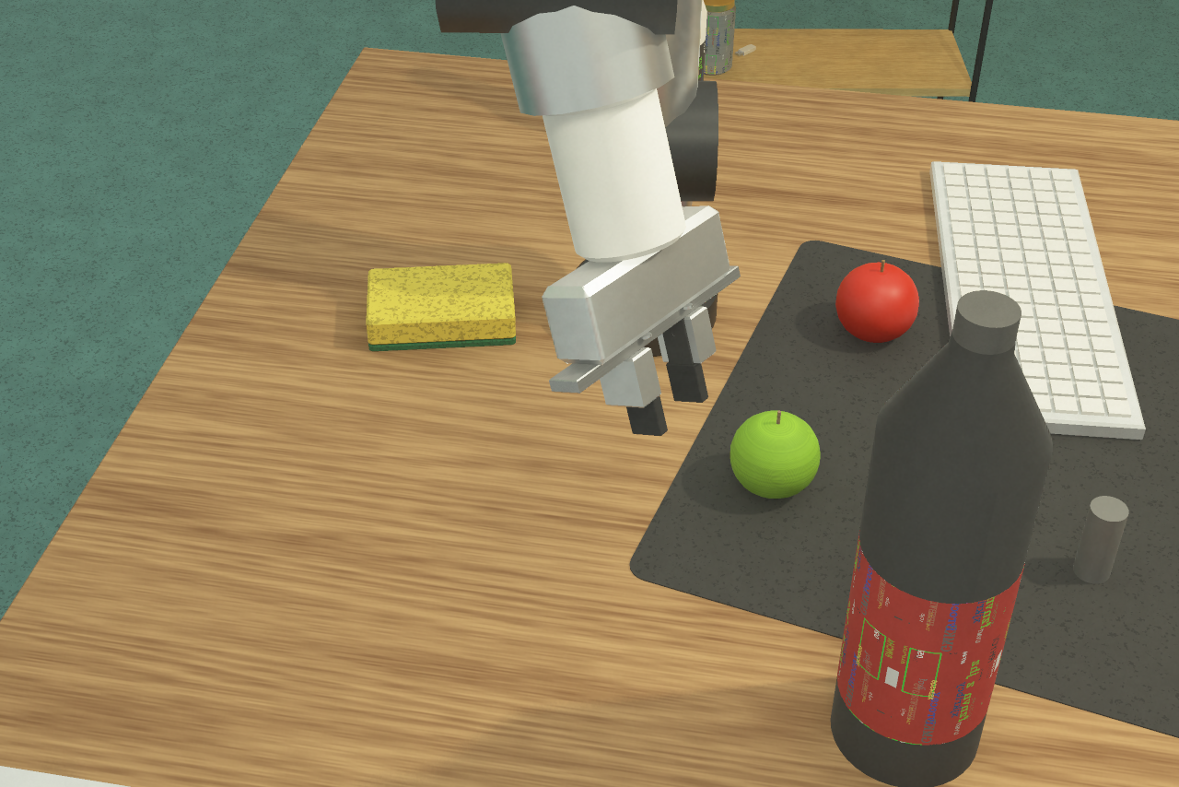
- What's the depth to point (733,339), in millimetres?
= 1239
- Along the viewing direction, how far away is the sponge at (440,307), in millimetres?
= 1223
- What's the distance to point (1060,562) from the camera position, in millimetres?
= 1050
- Can you see whether point (373,634) or the keyboard at (1052,284) is farther from the camera?
= keyboard at (1052,284)
- Is the bottle at (940,553) less than 2000 millimetres away from where the picture was taken? True or false?
= True
